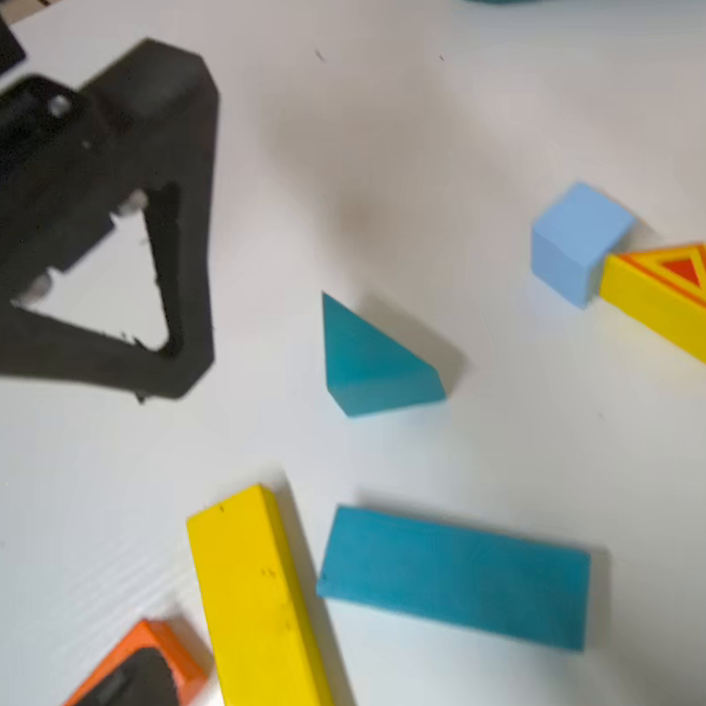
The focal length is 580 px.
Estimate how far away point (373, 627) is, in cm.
20.4
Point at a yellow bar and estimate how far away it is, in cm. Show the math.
Pixel: (264, 641)
Edge pixels: (214, 658), (313, 633)
Apparent size = √((313 − 214)² + (658 − 633)²) = 102 px
Physical size ≈ 3.4 cm
Distance from the camera = focal length × physical size ÷ apparent size = 580 × 3.4 ÷ 102 = 19.3 cm
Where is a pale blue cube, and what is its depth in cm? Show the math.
Pixel: (577, 240)
Edge pixels: (539, 219), (604, 259)
Apparent size = √((604 − 539)² + (259 − 219)²) = 76 px
Physical size ≈ 3.0 cm
Distance from the camera = focal length × physical size ÷ apparent size = 580 × 3.0 ÷ 76 = 22.9 cm
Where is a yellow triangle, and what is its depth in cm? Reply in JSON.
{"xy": [669, 299], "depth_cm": 22.2}
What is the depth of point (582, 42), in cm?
31.6
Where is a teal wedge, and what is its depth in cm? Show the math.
Pixel: (370, 365)
Edge pixels: (341, 408), (391, 337)
Apparent size = √((391 − 341)² + (408 − 337)²) = 87 px
Physical size ≈ 3.3 cm
Distance from the camera = focal length × physical size ÷ apparent size = 580 × 3.3 ÷ 87 = 22.0 cm
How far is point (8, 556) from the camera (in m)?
0.227
